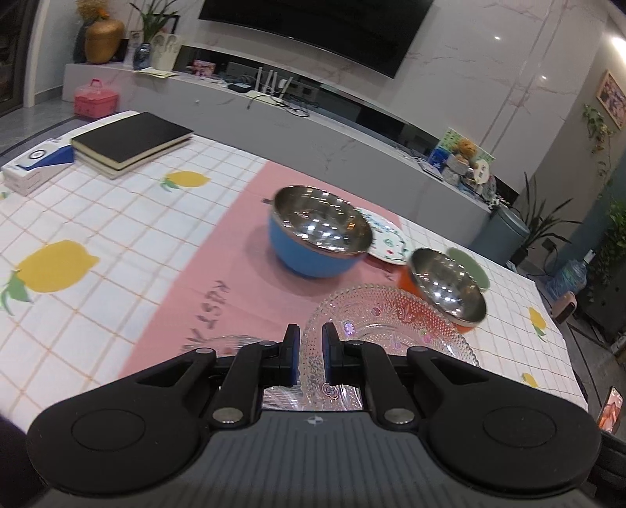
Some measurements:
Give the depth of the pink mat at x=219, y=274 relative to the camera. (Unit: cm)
31.4 centimeters.
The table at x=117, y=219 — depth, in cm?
30.8 centimeters.
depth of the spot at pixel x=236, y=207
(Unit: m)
0.419 meters.
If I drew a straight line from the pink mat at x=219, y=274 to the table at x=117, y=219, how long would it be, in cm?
15.9 centimeters.
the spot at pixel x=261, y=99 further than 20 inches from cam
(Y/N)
Y.
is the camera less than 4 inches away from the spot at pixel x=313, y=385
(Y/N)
N.
